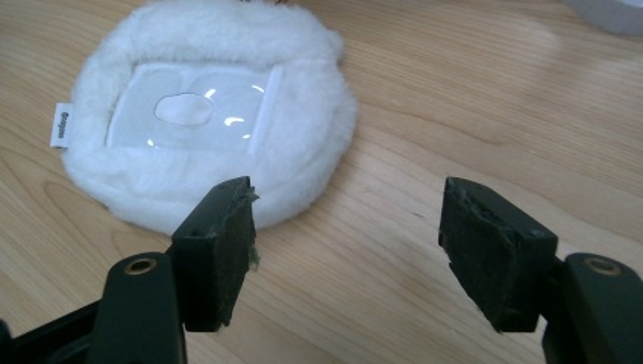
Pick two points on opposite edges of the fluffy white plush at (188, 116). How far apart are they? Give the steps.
Real span ≈ 13.8 cm
Edge pixels: (75, 116), (355, 116)
Apparent span = 355 - 75 = 280 px
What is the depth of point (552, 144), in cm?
14.6
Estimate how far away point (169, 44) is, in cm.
16.2
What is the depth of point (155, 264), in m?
0.07
